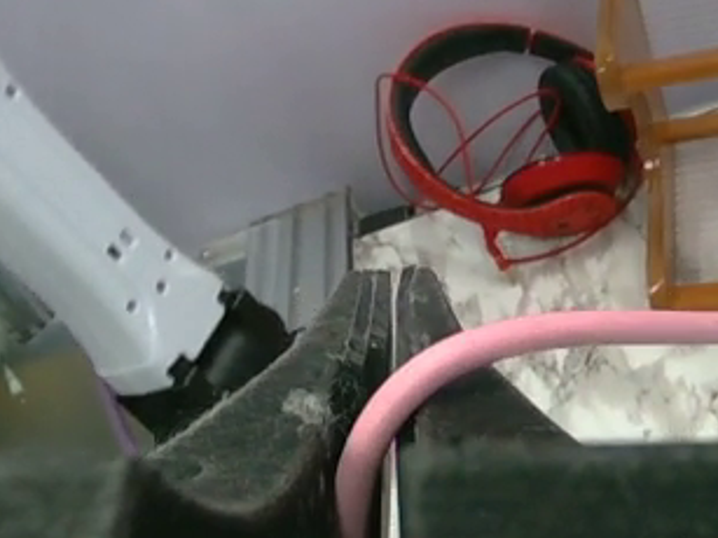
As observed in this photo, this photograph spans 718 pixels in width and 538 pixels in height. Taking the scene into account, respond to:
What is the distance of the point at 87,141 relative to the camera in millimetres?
767

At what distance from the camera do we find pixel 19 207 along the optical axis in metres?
0.43

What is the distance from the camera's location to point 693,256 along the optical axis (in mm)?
580

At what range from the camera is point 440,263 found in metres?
0.68

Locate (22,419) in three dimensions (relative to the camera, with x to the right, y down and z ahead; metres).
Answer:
(-0.262, 0.116, 0.756)

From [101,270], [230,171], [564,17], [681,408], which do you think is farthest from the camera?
[230,171]

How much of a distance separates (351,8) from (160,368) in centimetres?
33.9

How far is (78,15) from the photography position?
2.266 feet

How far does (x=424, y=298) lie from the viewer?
0.12m

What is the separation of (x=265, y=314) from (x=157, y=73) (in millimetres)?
293

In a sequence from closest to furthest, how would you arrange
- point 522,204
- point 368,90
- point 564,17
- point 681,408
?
point 681,408 → point 522,204 → point 564,17 → point 368,90

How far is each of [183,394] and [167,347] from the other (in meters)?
0.03

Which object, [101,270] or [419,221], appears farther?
[419,221]

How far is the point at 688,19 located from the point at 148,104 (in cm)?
42.1

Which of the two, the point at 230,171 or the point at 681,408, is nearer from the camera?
the point at 681,408

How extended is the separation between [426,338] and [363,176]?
687 millimetres

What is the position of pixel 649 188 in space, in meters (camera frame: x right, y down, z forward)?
(0.188, -0.052, 0.579)

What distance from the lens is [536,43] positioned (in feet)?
2.23

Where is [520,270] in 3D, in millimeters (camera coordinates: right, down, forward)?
(114, 0, 642)

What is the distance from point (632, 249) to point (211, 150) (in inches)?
14.07

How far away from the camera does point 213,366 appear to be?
0.49m

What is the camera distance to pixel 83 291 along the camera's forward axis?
45.3 centimetres

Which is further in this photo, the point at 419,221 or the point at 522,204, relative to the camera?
the point at 419,221
